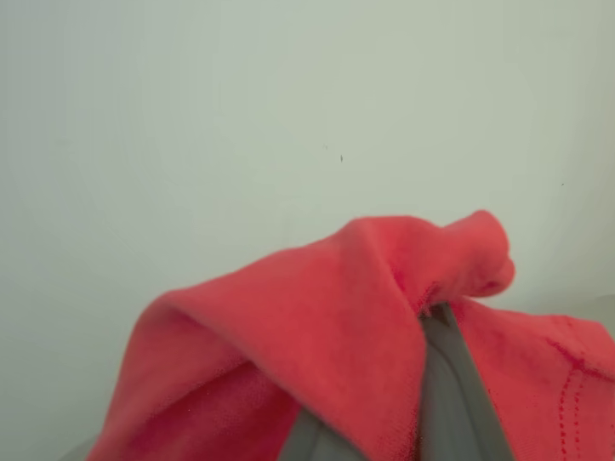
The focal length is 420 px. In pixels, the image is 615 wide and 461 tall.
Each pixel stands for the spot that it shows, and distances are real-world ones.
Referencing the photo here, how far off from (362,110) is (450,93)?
14.6 centimetres

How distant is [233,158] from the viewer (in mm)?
599

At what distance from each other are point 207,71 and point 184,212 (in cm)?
17.8

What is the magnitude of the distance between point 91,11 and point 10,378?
474 millimetres

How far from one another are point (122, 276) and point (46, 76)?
0.246 m

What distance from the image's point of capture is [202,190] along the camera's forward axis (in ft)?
1.976

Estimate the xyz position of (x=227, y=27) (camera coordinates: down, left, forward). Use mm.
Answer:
(-237, 91, 551)

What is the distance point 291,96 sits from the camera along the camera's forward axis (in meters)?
0.592

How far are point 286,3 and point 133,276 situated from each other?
1.322 ft

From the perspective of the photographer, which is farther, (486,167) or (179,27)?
(486,167)

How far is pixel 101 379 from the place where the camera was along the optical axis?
645 millimetres

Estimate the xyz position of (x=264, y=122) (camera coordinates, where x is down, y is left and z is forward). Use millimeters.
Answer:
(-140, 54, 594)

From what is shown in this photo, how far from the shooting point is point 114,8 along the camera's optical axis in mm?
520

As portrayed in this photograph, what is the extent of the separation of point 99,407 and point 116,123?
1.349 ft

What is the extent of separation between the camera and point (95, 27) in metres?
0.521

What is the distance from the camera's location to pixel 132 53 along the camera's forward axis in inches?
21.14

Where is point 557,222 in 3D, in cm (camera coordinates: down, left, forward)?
(-2.1, -50.2, 79.5)

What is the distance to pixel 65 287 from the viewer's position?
0.596 m

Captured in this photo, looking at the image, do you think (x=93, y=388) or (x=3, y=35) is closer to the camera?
(x=3, y=35)

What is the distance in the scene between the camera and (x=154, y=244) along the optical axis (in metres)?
0.609

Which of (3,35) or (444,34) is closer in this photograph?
(3,35)
